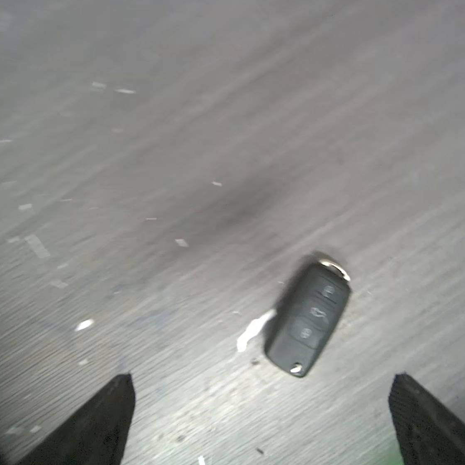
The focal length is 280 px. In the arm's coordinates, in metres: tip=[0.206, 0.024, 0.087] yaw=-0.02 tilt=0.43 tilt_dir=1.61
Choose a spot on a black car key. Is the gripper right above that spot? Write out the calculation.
Black car key: pixel (308, 315)
Going straight down, the gripper lands at: (275, 308)
Gap right in the picture ≈ 0.020 m
Gap up in the picture ≈ 0.000 m
Picture right, in the arm's axes = (cos(yaw), sin(yaw)) = (cos(-0.02), sin(-0.02)) = (1.000, -0.020)
Picture up, in the arm's axes = (-sin(yaw), cos(yaw)) = (0.020, 1.000)
Move = gap right × picture right + gap up × picture up = 0.020 × (1.000, -0.020) + 0.000 × (0.020, 1.000) = (0.020, 0.000) m
Goal = tip + move = (0.206, 0.024) + (0.020, 0.000) = (0.226, 0.024) m
Distance to move = √(0.020² + 0.000²) = 0.02000 m
Lined up (within 0.02 m)? 0.02000 ≥ 0.02, so no
